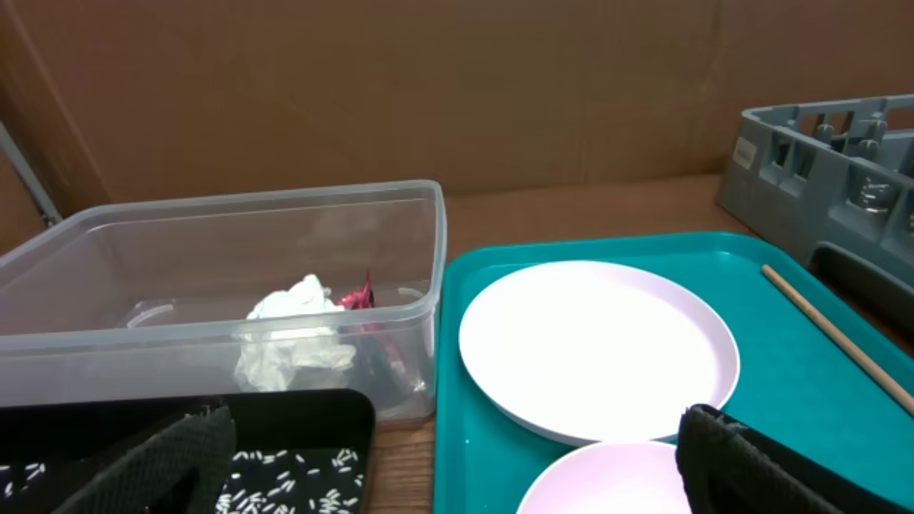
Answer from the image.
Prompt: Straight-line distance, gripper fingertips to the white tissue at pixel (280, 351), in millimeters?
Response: About 186 millimeters from the white tissue at pixel (280, 351).

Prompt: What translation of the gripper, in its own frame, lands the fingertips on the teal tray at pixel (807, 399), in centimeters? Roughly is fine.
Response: The fingertips will meet the teal tray at pixel (807, 399) after a gripper-frame move of 22 centimeters to the right, 13 centimeters down and 15 centimeters forward.

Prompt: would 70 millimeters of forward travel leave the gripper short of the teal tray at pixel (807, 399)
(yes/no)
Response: yes

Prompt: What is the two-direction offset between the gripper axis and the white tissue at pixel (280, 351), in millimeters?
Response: In the gripper's frame, pointing the fingers straight at the white tissue at pixel (280, 351) calls for a shift of 97 millimeters to the left and 85 millimeters down.

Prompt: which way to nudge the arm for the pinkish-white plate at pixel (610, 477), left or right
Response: That's right.

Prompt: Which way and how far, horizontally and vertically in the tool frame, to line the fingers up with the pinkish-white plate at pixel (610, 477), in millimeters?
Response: In the gripper's frame, pointing the fingers straight at the pinkish-white plate at pixel (610, 477) calls for a shift of 73 millimeters to the right and 117 millimeters down.

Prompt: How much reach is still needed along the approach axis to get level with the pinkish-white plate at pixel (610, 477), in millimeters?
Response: The pinkish-white plate at pixel (610, 477) is 80 millimeters ahead.

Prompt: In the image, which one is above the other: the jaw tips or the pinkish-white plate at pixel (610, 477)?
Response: The jaw tips appear above the pinkish-white plate at pixel (610, 477) in the image.

